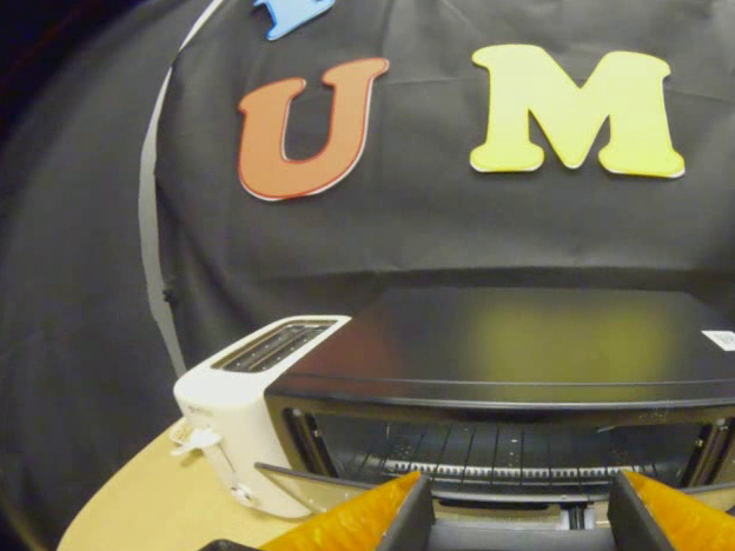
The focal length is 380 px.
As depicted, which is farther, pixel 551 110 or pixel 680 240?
pixel 551 110

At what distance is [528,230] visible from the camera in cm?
52.2

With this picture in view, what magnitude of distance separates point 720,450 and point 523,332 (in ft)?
0.525

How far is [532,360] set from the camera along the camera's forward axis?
0.646 feet

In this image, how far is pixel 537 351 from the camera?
209 millimetres

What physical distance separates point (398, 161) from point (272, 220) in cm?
25.1

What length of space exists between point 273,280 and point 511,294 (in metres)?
0.460

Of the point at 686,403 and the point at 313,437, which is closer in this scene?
the point at 686,403

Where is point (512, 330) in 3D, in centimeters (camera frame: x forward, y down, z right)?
(25.3, 4.4, 10.3)

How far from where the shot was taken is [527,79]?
509 millimetres

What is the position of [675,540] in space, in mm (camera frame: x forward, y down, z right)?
(50, 81, 73)

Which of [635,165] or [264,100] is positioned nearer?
[635,165]

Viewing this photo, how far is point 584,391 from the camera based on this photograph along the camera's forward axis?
0.152m

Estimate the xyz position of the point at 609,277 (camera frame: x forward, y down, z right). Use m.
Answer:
(0.478, -0.006, 0.351)

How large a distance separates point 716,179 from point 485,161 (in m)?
0.379

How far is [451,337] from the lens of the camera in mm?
256

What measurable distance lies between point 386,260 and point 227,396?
39.1 cm

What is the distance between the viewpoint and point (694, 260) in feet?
1.381

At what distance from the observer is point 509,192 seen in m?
0.529

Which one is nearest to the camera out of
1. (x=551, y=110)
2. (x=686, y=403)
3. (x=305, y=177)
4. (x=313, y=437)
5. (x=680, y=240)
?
(x=686, y=403)

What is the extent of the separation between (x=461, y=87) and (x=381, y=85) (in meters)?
0.140

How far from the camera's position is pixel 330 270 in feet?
2.098

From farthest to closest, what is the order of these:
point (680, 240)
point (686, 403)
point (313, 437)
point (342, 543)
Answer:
1. point (680, 240)
2. point (313, 437)
3. point (686, 403)
4. point (342, 543)
